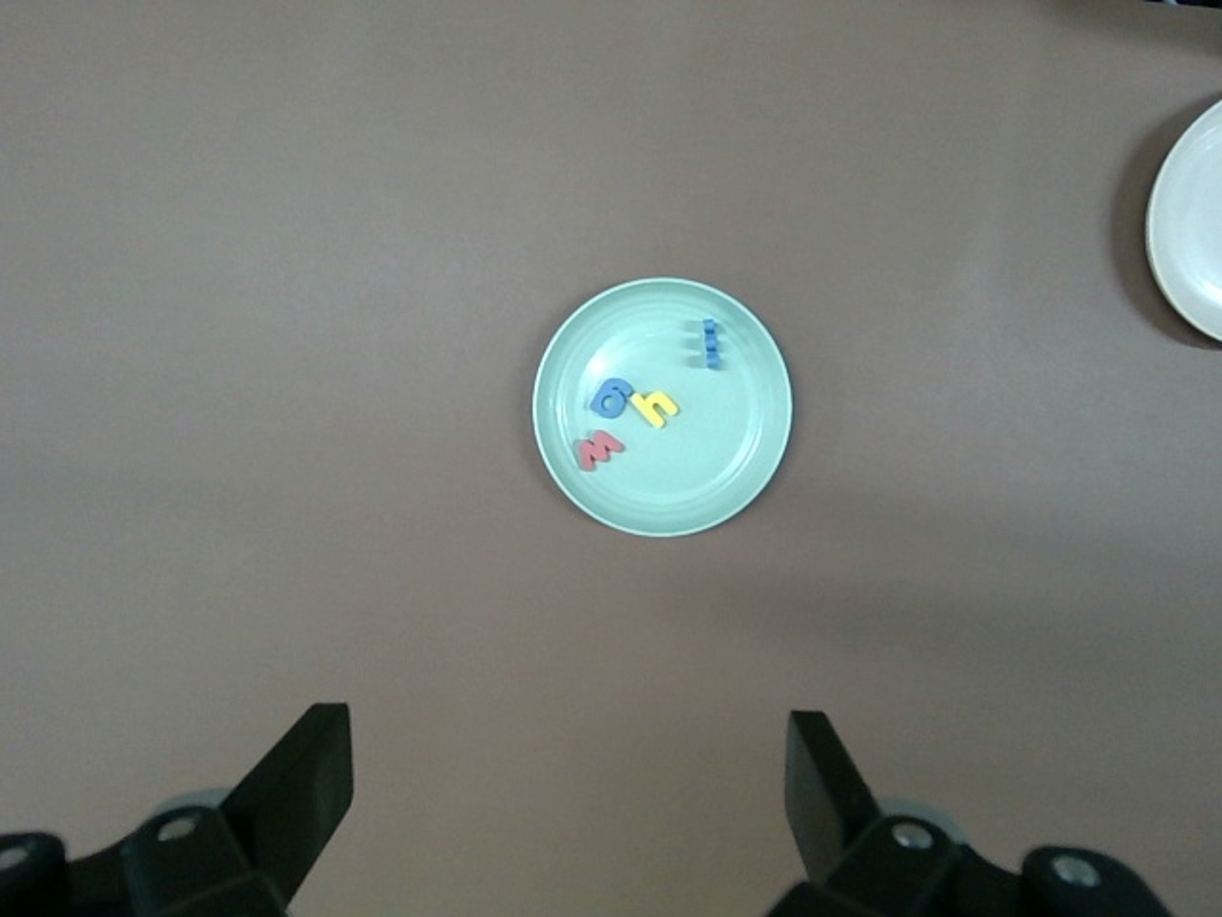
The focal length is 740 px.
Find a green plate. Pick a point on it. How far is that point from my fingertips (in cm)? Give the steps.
Where the fingertips would meet: at (570, 746), depth ≈ 16.4 cm
Green plate: at (751, 480), depth ≈ 58.2 cm
Ahead = object depth - fingertip depth = 58.2 - 16.4 = 41.8 cm
Right of the fingertips ≈ 11.6 cm
Down from the fingertips ≈ -5.1 cm
Distance = sqrt(ahead^2 + right^2 + down^2) = sqrt(41.8^2 + 11.6^2 + (-5.1)^2) = 43.7 cm
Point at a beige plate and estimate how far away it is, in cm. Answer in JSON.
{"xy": [1192, 218], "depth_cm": 56.6}
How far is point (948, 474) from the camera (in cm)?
60.1
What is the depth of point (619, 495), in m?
0.598
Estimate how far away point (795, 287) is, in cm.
58.7
